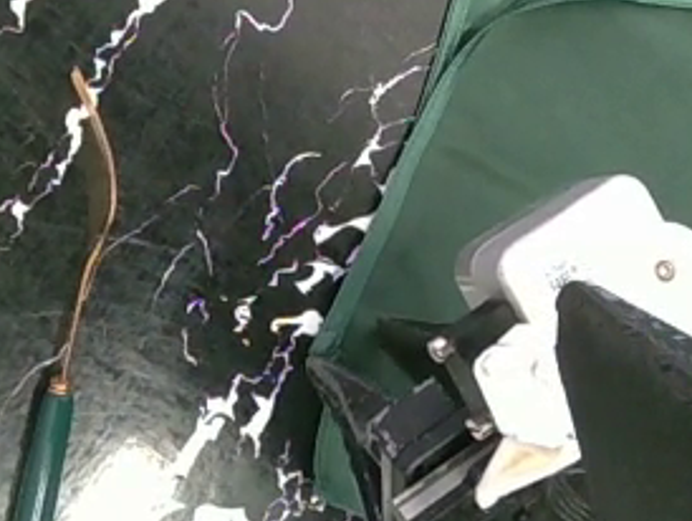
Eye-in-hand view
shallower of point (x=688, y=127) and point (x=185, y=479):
Point (x=185, y=479).
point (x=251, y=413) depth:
362mm.
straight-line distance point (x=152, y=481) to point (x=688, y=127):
280mm.
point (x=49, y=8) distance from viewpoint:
337mm.
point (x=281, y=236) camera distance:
370mm.
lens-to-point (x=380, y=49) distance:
390mm.
